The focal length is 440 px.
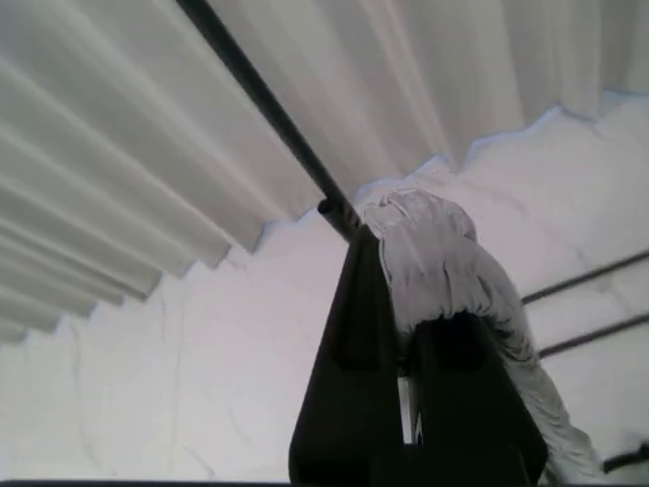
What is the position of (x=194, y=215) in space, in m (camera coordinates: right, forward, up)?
(-0.446, 1.544, 0.096)

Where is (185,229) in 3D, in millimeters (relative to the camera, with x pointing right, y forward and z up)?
(-485, 1580, 50)

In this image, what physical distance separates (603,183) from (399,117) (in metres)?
0.62

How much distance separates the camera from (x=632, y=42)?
1.12 metres

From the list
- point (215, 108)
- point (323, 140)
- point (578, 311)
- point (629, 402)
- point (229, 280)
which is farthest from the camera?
point (229, 280)

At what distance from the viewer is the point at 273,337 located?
4.778 feet

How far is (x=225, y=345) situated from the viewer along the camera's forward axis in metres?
1.53

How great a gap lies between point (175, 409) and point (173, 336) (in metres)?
0.27

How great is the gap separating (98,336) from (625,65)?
83.33 inches

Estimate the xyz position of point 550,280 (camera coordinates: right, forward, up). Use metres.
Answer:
(0.605, 1.126, -0.099)

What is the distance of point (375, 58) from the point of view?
1.15 m

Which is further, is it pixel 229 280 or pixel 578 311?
pixel 229 280

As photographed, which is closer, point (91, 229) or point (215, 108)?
point (215, 108)

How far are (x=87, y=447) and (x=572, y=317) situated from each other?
1.67 m

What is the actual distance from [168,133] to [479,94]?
36.25 inches

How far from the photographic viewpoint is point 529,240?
120.7cm

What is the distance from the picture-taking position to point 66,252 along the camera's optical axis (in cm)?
158.6

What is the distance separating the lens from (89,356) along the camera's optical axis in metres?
1.83

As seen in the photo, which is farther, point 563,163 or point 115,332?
point 115,332

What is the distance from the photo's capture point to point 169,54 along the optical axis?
105.8cm

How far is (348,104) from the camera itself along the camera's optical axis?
1267mm

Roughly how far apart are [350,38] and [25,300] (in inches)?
63.89

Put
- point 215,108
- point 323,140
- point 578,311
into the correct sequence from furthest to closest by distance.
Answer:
point 323,140
point 215,108
point 578,311
